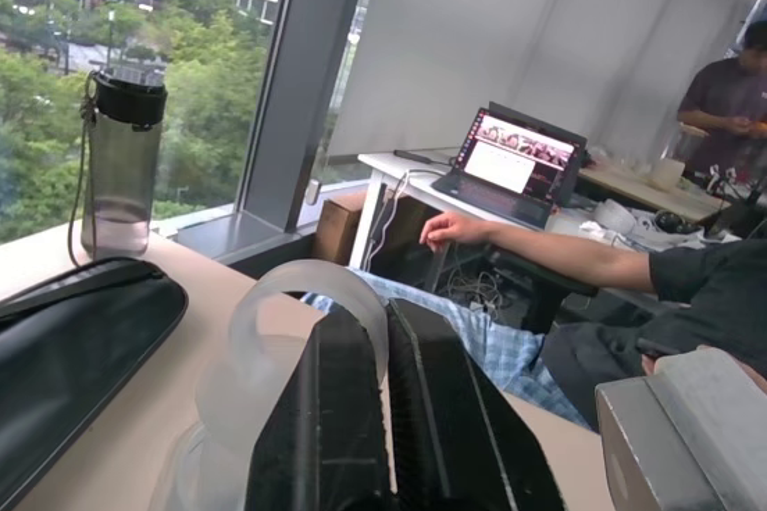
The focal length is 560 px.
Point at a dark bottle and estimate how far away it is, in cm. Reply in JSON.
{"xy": [120, 163], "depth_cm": 49.6}
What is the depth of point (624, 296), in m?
1.012
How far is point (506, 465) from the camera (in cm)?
6.2
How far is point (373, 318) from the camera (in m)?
0.100
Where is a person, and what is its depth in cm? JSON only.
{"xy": [698, 274], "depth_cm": 93.2}
